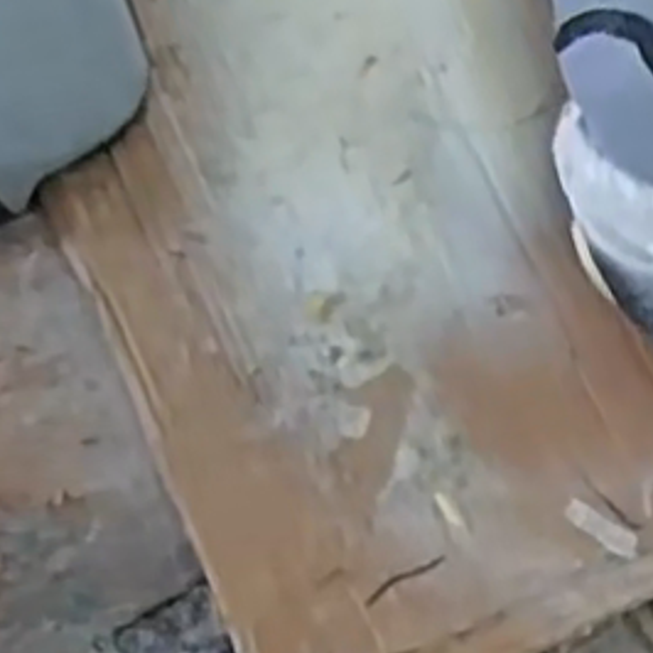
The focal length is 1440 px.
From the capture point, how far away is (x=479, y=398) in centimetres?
70.8

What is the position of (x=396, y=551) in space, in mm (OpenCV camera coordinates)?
(33, 107, 679)

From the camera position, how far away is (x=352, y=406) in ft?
2.342

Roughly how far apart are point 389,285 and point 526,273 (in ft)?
0.230

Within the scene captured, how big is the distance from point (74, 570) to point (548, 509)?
0.763ft

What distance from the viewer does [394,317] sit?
73.2 centimetres

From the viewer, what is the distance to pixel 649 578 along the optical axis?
26.14 inches

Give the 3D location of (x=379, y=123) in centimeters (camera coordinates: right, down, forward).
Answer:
(2.9, -10.6, 77.8)

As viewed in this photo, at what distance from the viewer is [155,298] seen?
755 millimetres

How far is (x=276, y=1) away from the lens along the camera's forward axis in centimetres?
82.4

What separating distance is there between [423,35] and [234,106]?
0.358 feet

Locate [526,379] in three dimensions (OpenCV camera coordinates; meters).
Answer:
(0.099, 0.026, 0.708)

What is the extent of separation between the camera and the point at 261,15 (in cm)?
82.2

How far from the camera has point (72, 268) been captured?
0.777 meters

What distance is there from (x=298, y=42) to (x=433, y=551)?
0.299 meters

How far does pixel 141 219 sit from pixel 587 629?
31.8cm

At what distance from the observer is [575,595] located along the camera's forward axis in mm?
666

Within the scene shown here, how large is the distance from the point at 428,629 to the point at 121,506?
6.59 inches
